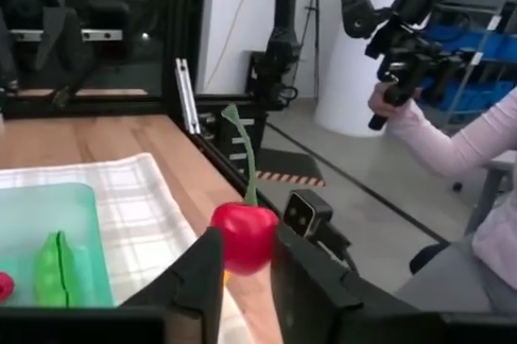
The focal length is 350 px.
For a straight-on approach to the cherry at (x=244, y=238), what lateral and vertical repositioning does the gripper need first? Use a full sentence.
Relative to where the gripper currently aims, the cherry at (x=244, y=238) lies 0.1 centimetres left and 0.2 centimetres up.
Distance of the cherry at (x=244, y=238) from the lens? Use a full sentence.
The cherry at (x=244, y=238) appears at a camera distance of 10.8 centimetres.
